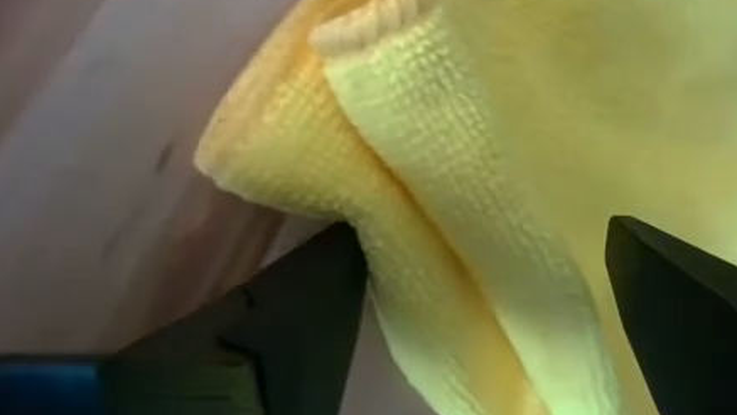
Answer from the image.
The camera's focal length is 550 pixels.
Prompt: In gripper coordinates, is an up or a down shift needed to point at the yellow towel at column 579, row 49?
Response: up

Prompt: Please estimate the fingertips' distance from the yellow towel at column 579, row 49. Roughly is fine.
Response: 6 cm

